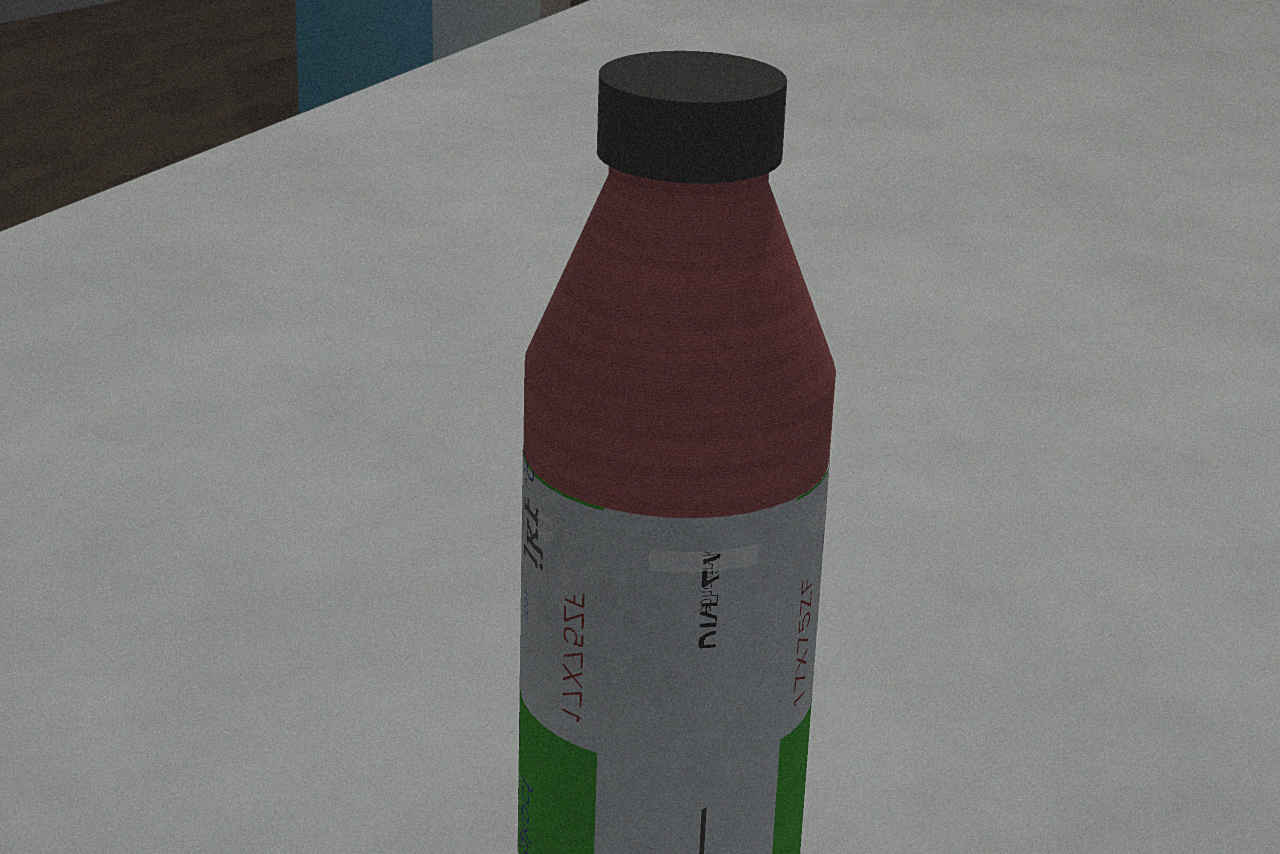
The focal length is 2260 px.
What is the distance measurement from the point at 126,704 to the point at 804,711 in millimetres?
167

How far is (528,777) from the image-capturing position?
401 millimetres

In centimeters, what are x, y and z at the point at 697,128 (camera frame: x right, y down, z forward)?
(0.9, -4.6, 34.7)

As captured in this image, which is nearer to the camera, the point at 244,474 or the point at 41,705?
the point at 41,705

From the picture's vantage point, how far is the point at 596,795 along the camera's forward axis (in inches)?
15.24

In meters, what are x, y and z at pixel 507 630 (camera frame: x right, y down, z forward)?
(-0.031, 0.047, 0.521)

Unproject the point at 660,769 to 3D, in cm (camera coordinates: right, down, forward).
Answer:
(0.3, 5.8, 38.2)

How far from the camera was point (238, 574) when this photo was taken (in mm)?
542

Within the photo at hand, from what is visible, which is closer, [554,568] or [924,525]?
[554,568]

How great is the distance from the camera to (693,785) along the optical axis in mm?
383

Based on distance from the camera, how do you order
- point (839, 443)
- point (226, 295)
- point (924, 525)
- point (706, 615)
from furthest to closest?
point (226, 295)
point (839, 443)
point (924, 525)
point (706, 615)

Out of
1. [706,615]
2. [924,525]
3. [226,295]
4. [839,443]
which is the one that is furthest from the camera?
[226,295]

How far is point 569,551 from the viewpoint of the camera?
37.2cm

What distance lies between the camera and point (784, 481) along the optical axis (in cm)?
36.6

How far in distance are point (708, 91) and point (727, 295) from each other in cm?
3.2

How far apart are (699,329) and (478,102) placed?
1.873ft

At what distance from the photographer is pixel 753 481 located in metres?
0.362

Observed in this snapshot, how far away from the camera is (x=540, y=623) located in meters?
0.384

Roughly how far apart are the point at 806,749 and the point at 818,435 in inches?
2.54

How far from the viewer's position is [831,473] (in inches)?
23.78

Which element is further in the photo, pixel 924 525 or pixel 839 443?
pixel 839 443

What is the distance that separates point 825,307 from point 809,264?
1.53 inches

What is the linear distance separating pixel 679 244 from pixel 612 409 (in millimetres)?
28
